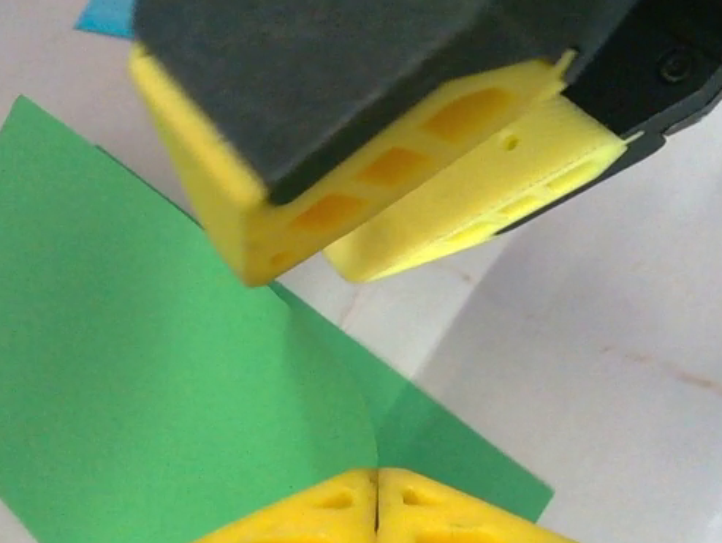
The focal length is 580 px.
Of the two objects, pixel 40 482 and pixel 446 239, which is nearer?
pixel 446 239

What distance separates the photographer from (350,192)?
7.5cm

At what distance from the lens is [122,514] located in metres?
0.162

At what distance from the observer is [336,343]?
18.0 centimetres

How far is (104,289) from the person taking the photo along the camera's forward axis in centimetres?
19.0

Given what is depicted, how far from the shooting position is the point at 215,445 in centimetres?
16.8

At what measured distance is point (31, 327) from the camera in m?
0.186

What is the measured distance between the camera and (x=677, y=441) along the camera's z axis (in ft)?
0.534

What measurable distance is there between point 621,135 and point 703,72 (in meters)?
0.015

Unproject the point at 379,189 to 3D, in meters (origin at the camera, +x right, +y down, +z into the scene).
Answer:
(0.003, -0.011, 0.078)

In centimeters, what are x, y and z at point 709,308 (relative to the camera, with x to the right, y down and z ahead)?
(11.0, 1.2, 17.9)

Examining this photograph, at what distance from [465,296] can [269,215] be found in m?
0.122

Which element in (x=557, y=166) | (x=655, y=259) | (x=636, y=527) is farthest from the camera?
(x=655, y=259)

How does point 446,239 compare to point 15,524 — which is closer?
point 446,239

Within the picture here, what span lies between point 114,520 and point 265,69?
0.146m

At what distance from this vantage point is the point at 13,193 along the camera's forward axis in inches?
7.86

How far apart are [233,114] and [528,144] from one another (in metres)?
0.061

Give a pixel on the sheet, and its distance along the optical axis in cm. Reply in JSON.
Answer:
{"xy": [105, 360], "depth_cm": 18.0}
